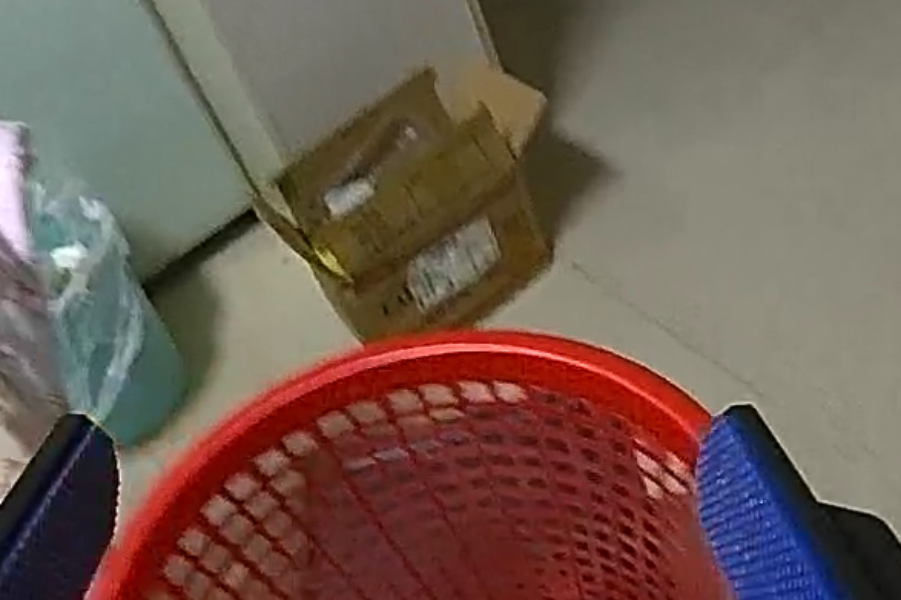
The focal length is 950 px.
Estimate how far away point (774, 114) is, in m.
1.306
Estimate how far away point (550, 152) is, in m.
1.416
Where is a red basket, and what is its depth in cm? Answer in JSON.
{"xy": [402, 493], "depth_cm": 32.8}
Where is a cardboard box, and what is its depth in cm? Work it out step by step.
Location: (412, 215)
Edges: (324, 289), (539, 122)
Apparent size = √((539 - 324)² + (289 - 122)²) = 272 px
Physical size ≈ 32.1 cm
Depth = focal length · physical size / apparent size = 950 · 32.1 / 272 = 112.1 cm
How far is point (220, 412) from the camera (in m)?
1.218
